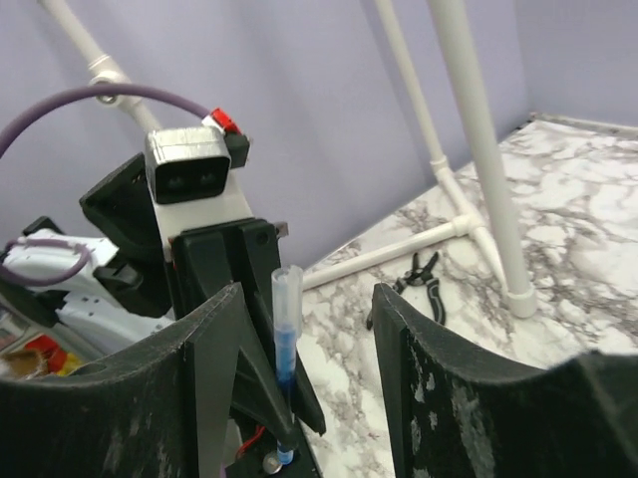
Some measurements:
> Estimate how far the capped pen at (286,349) sits to the left or right of the gripper tips. Report lengths in centimeters. Round it.
left by 1 centimetre
